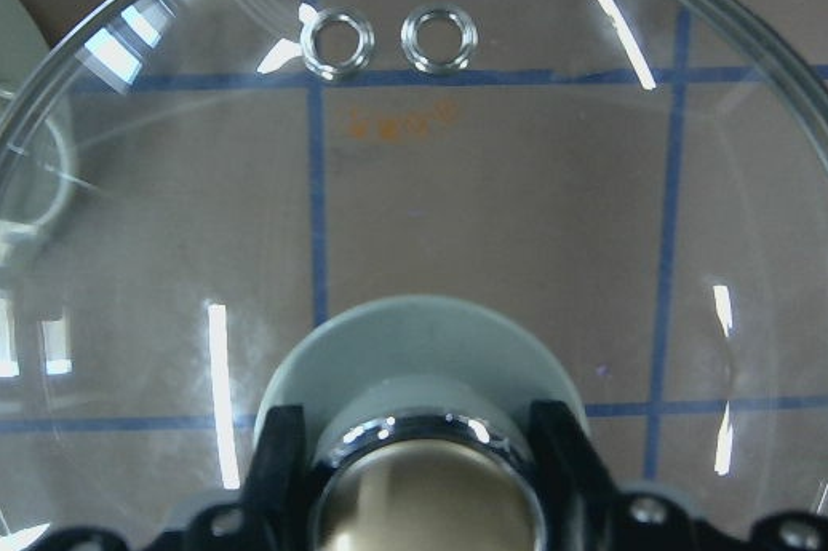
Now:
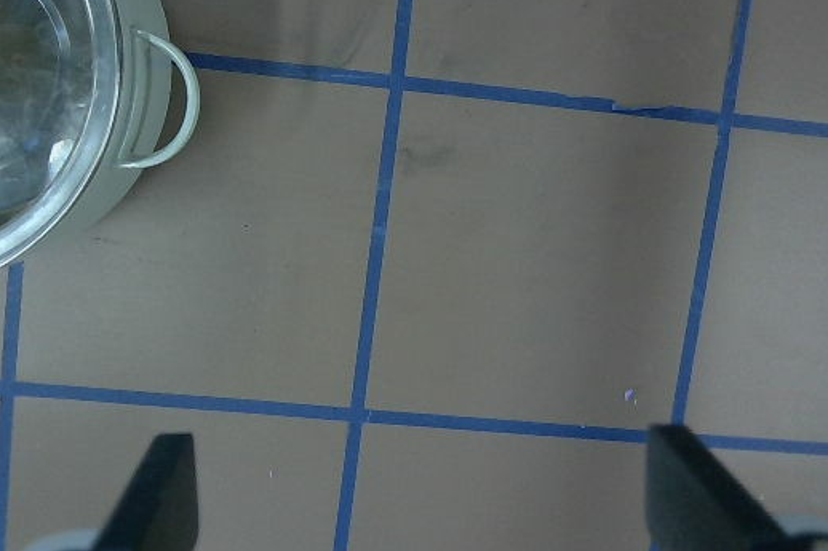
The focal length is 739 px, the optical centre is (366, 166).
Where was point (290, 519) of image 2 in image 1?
hidden
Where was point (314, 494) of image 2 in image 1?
hidden
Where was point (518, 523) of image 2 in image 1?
hidden
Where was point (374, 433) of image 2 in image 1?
hidden
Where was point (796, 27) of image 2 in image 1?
out of view
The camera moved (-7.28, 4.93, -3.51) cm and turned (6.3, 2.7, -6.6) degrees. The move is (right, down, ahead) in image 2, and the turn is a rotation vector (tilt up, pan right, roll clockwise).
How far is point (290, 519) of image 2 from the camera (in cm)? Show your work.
In image 1: hidden, so can't triangulate
Estimated depth ≈ 53.4 cm
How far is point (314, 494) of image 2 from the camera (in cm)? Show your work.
In image 1: hidden, so can't triangulate
Estimated depth ≈ 53.3 cm
